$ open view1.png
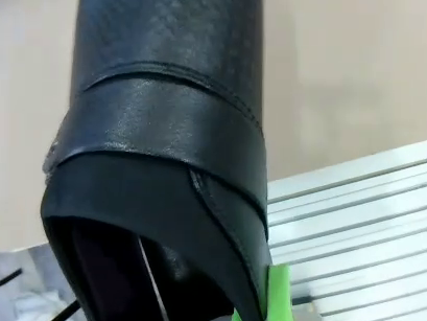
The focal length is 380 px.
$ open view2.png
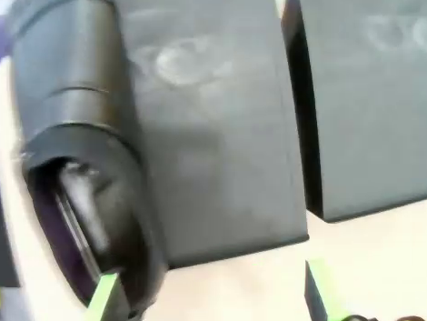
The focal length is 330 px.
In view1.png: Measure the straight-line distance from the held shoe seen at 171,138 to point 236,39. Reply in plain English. Straight line: 1.7 inches.
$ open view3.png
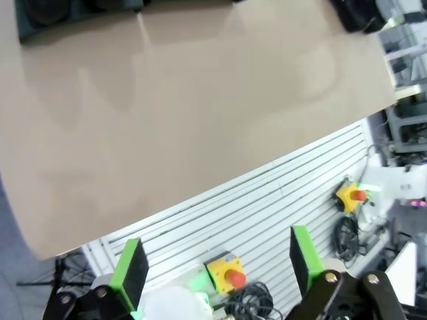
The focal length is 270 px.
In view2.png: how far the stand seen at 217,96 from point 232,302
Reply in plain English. About 8.4 inches.
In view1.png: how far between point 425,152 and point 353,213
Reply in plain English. Roughly 4.9 inches in a straight line.
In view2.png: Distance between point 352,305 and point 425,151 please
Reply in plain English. Best guess: 7.5 inches.
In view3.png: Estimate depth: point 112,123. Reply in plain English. Its depth is about 16.4 inches.
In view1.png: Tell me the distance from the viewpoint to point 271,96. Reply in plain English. 13.1 inches or so.
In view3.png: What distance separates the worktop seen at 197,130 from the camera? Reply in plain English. Its depth is about 19.0 inches.
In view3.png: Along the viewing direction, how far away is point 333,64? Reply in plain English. Its depth is about 26.2 inches.
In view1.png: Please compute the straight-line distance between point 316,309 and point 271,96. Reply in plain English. Roughly 12.8 inches.
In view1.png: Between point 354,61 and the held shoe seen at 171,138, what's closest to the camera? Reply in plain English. Should be the held shoe seen at 171,138.
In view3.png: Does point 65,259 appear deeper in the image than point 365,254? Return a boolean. true
